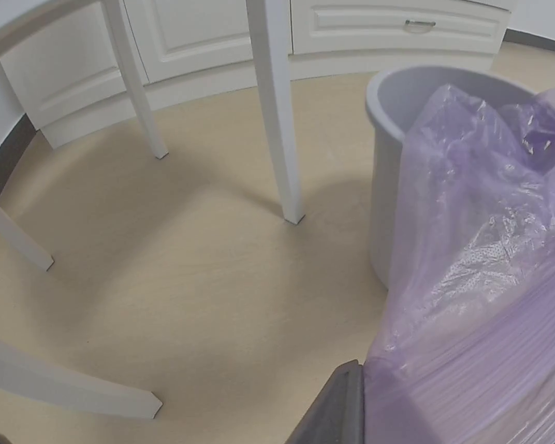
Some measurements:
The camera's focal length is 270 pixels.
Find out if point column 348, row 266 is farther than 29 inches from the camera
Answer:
No
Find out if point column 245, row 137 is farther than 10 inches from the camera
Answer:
Yes
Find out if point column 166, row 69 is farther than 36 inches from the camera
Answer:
No
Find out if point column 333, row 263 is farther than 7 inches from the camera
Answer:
Yes
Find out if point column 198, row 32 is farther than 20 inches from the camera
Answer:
Yes
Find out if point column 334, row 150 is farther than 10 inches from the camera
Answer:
Yes
